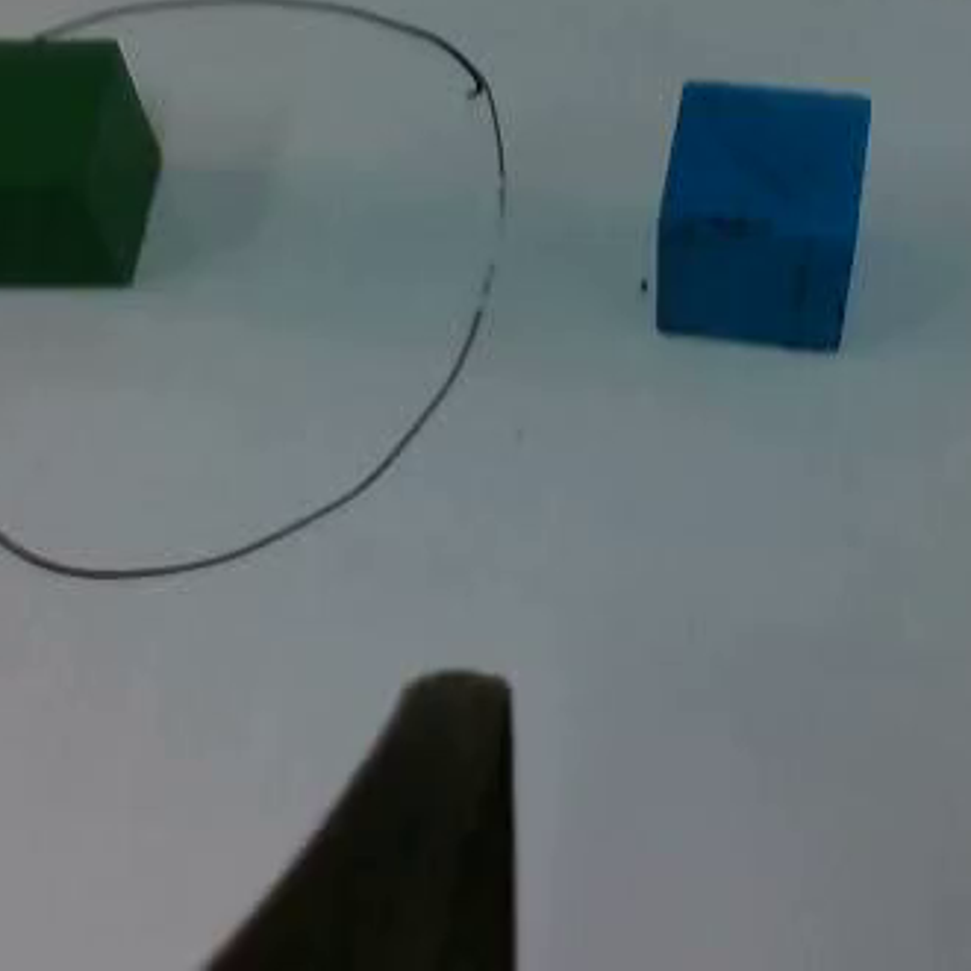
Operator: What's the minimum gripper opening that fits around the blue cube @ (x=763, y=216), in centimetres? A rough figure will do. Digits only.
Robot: 5
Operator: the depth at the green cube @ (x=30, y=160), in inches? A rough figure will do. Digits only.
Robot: 18
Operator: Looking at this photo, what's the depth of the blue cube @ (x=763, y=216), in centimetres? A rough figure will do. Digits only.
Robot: 43
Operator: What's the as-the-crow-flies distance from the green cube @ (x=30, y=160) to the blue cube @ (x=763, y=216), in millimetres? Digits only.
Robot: 185
